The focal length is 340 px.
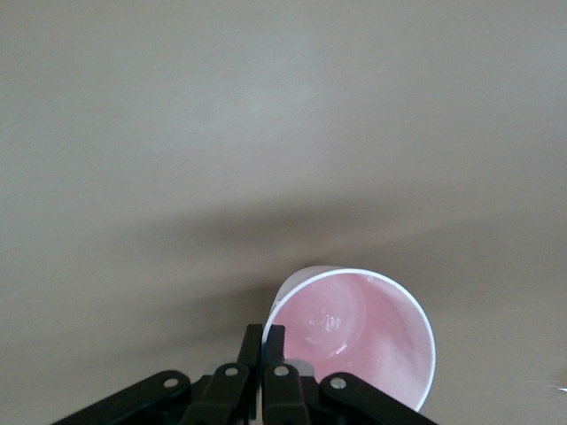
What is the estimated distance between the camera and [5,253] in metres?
0.25

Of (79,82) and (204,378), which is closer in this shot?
(204,378)

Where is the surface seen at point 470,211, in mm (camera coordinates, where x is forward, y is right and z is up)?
(262, 142, 4)

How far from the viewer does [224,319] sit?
0.870ft

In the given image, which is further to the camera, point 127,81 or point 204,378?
point 127,81

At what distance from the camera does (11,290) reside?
252 mm

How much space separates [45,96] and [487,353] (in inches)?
15.29

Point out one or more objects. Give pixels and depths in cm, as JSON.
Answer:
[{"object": "cup", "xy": [359, 332], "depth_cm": 21.7}]

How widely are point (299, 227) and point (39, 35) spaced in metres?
0.22

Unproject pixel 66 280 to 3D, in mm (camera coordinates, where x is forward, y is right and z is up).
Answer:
(253, -164, -47)

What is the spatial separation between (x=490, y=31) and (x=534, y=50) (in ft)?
0.12

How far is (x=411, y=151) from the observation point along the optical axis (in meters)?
0.25

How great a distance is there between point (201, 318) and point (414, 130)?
0.21 metres

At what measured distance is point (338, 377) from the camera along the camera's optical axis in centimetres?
11.1

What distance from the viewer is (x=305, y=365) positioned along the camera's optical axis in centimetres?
13.6

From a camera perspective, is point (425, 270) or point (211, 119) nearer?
point (211, 119)

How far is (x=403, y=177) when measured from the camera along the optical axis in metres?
0.26

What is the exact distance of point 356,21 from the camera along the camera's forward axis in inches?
9.22
